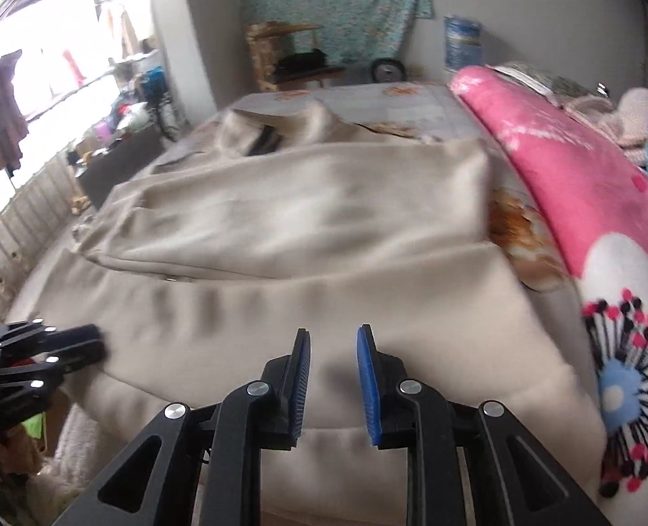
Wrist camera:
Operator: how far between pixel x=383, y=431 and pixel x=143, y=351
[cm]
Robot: 16.6 cm.
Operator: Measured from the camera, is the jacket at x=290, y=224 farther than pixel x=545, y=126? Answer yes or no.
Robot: No.
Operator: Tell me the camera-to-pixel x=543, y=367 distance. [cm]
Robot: 9.8 cm.
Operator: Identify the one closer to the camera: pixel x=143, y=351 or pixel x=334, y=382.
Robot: Pixel x=334, y=382.
